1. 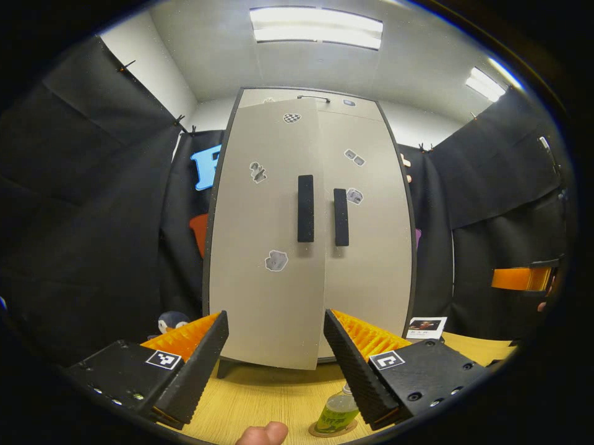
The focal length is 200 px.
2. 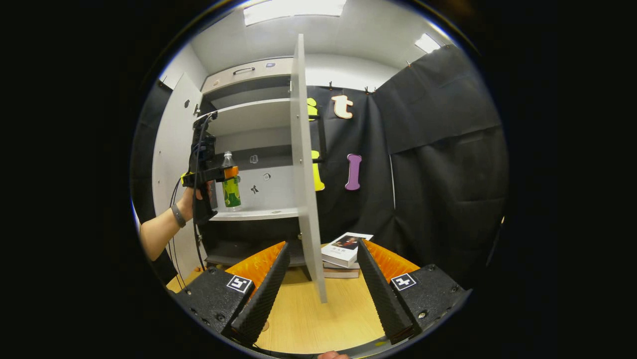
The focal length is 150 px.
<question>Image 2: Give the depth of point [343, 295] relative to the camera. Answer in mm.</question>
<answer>385</answer>
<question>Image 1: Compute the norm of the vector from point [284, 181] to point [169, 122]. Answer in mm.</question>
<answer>1207</answer>
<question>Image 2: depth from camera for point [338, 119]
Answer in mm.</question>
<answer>1064</answer>
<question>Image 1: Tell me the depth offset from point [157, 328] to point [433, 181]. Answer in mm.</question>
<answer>368</answer>
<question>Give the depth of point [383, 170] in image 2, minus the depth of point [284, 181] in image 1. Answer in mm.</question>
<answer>750</answer>
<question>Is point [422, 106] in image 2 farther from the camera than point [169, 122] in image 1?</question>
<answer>No</answer>
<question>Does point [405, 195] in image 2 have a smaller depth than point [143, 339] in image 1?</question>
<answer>No</answer>
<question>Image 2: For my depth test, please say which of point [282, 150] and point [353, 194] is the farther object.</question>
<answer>point [353, 194]</answer>
